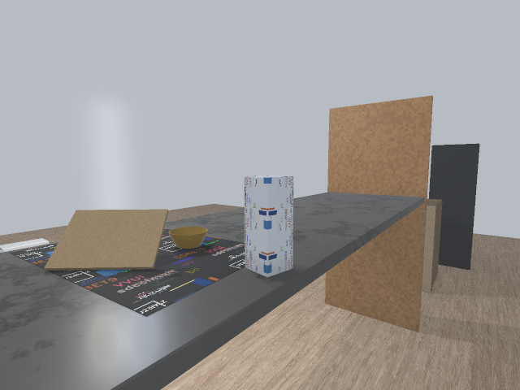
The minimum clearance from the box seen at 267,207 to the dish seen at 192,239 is 14.4 centimetres.
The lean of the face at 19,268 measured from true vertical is 90 degrees.
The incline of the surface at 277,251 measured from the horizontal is 90 degrees.
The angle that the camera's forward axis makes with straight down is 84 degrees.
